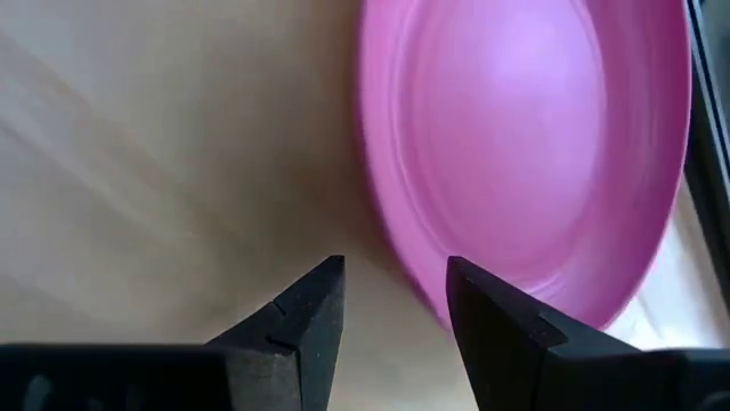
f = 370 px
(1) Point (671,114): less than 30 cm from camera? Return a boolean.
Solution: True
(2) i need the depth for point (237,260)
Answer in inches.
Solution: 4.3 in
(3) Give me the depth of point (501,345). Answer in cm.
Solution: 7.3 cm
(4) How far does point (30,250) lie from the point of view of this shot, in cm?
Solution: 8.5 cm
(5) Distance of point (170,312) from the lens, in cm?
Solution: 10.2 cm
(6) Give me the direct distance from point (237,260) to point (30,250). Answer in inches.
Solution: 1.9 in
